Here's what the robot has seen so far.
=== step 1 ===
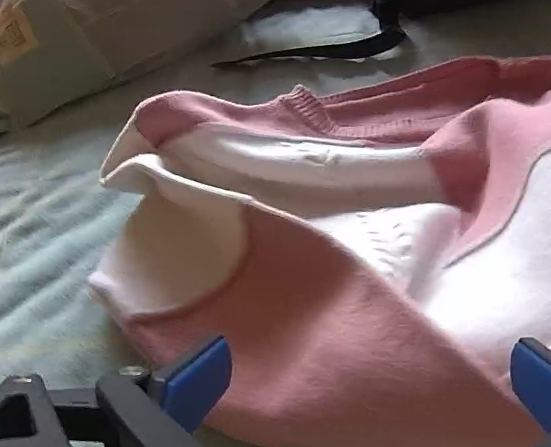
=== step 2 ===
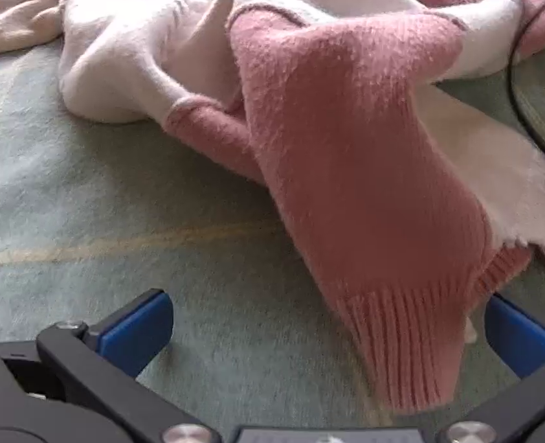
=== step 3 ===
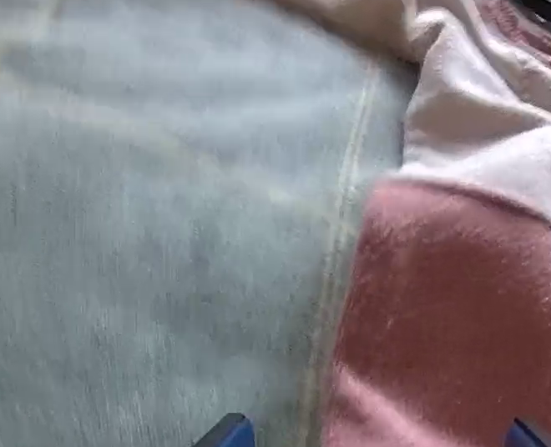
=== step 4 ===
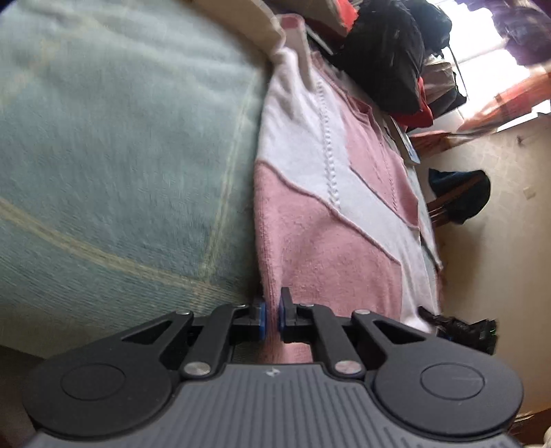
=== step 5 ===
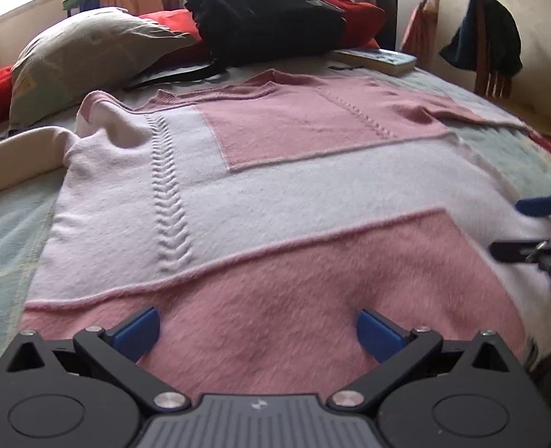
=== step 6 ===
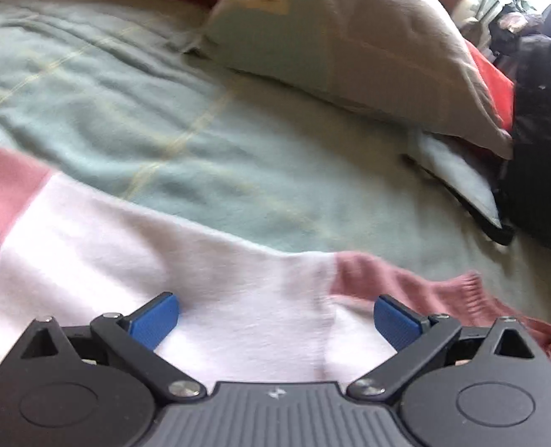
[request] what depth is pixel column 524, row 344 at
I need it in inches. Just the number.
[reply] 2.5
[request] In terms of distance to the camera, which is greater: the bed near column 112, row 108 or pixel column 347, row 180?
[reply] pixel column 347, row 180
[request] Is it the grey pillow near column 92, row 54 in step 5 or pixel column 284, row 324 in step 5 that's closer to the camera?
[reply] pixel column 284, row 324 in step 5
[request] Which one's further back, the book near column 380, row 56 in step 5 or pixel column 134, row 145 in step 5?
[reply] book near column 380, row 56 in step 5
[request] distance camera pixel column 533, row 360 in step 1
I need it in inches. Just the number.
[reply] 4.6
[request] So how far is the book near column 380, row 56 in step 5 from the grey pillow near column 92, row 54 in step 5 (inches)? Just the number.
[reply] 28.5
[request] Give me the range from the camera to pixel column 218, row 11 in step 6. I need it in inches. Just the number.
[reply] 11.7
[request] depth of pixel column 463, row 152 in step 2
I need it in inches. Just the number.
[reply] 7.1
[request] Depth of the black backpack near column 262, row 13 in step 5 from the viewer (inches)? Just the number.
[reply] 20.3
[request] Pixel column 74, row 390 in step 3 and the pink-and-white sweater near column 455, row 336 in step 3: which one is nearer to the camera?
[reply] pixel column 74, row 390 in step 3
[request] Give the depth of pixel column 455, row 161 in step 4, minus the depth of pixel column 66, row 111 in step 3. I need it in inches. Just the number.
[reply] 56.5
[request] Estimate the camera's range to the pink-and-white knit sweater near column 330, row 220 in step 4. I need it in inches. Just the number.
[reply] 9.2
